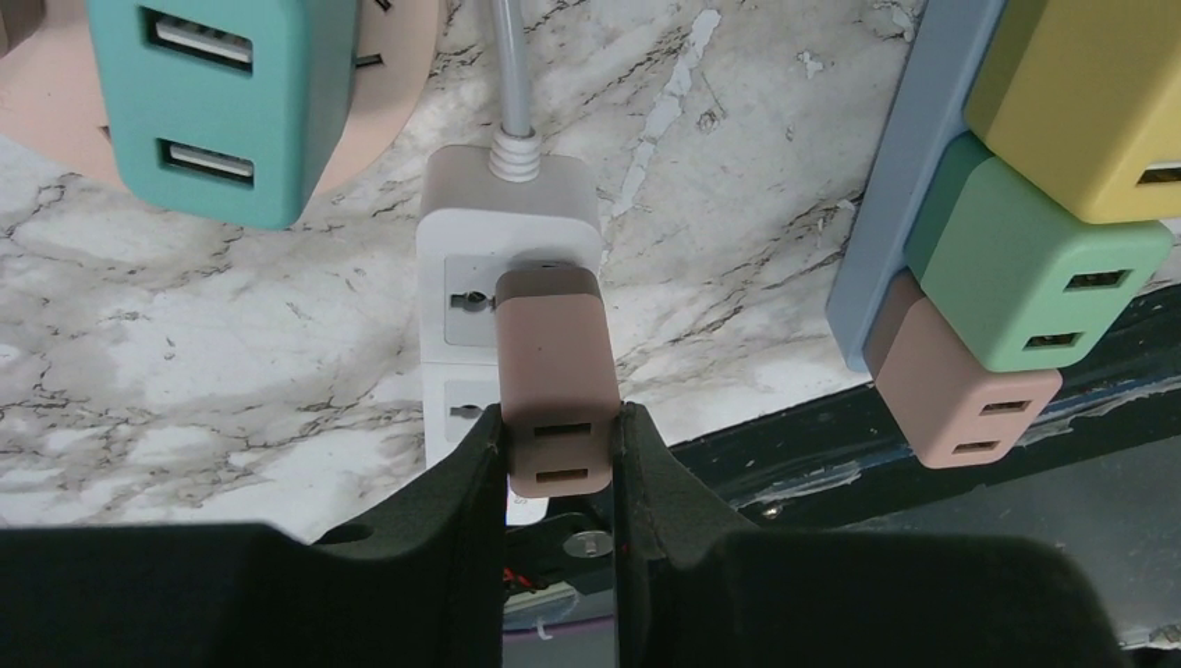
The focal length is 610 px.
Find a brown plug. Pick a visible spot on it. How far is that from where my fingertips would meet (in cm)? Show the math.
Where the fingertips would meet: at (566, 416), depth ~ 14.9 cm
Brown plug: at (559, 386), depth ~ 13.0 cm
Ahead = object depth - fingertip depth = 13.0 - 14.9 = -1.9 cm
Right of the fingertips ~ -0.1 cm
Down from the fingertips ~ -0.9 cm
Total distance = sqrt(ahead**2 + right**2 + down**2) = sqrt((-1.9)**2 + (-0.1)**2 + (-0.9)**2) = 2.1 cm
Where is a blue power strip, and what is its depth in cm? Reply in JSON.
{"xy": [924, 125], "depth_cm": 15.4}
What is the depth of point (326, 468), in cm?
27.3
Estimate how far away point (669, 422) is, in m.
0.270
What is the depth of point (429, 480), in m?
0.095
